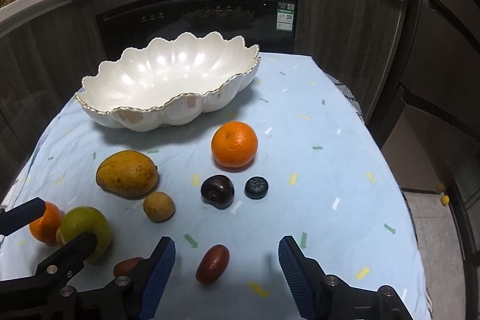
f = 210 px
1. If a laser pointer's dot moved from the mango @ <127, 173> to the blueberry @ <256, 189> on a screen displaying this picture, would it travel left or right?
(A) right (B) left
(A) right
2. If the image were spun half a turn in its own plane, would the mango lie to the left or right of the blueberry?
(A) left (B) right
(B) right
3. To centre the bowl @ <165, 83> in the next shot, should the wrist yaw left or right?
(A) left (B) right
(A) left
